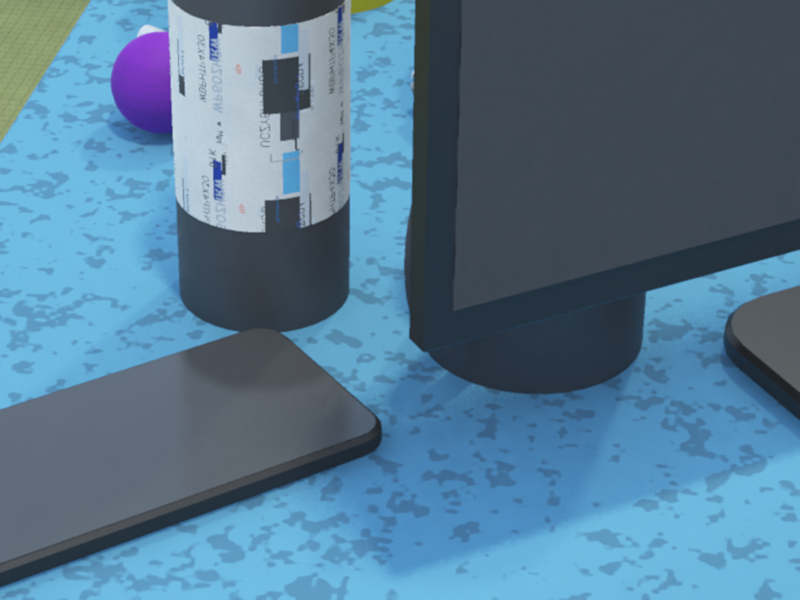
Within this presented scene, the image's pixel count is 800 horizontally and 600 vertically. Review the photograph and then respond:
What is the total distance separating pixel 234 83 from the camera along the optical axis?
0.79 m

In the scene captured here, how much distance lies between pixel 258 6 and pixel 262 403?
12.7 centimetres

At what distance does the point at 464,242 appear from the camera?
655 mm

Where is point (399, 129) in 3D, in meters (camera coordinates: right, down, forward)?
(0.000, -0.068, 0.972)

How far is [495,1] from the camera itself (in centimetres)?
62.2

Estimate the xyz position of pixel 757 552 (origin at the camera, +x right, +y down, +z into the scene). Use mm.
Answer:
(108, 76, 738)

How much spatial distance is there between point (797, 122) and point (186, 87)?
0.21 metres

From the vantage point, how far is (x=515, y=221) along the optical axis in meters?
0.66

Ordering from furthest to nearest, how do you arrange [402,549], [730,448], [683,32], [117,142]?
[117,142] → [730,448] → [402,549] → [683,32]

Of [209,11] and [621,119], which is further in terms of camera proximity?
[209,11]

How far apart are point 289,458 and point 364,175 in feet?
0.66

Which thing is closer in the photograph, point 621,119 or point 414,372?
point 621,119

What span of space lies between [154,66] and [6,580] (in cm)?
28.2

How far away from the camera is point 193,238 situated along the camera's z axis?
83.3 cm

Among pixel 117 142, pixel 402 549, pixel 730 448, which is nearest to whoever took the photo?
pixel 402 549

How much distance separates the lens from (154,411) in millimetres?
784

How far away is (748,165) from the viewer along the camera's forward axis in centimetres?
69.2

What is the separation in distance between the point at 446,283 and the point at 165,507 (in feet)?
0.44

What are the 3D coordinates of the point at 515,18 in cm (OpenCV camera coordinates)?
(3.0, -7.2, 62.8)

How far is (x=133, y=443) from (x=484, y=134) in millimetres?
187

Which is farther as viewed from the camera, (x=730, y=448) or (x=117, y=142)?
(x=117, y=142)

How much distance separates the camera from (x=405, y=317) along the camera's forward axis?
0.85 meters

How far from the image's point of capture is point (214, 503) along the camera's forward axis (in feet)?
2.46
